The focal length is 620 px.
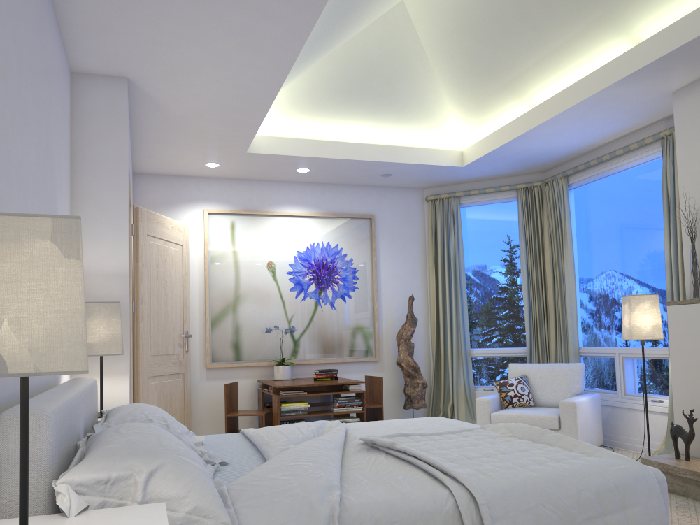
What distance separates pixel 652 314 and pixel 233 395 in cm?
337

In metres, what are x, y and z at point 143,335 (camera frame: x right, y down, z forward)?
(-1.57, 0.56, 4.67)

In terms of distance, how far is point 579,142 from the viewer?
202 inches

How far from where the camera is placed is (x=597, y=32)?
3996 mm

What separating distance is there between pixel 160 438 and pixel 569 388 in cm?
405

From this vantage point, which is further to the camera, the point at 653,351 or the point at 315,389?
the point at 315,389

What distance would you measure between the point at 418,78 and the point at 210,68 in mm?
2158

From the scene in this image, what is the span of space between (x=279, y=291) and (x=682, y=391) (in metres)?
3.46

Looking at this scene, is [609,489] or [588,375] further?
[588,375]

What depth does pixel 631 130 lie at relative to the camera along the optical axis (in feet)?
16.0

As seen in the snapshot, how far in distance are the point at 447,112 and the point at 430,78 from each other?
1.38 ft

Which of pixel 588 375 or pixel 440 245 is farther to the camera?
pixel 440 245

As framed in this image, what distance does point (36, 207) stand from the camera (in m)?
2.31

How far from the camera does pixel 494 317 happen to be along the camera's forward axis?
6.16 meters

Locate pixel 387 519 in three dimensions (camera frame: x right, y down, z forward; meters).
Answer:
(0.10, 0.70, 1.65)

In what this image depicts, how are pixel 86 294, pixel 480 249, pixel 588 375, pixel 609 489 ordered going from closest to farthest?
pixel 609 489 → pixel 86 294 → pixel 588 375 → pixel 480 249

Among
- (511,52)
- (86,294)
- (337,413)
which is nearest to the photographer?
(86,294)

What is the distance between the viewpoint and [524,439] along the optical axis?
7.75 feet

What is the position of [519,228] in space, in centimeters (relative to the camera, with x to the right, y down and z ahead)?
(164, -32, 603)

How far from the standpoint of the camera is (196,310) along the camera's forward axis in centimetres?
563

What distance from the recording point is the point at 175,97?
3.94 meters

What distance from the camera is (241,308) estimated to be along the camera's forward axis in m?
5.75

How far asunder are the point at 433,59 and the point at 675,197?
210cm
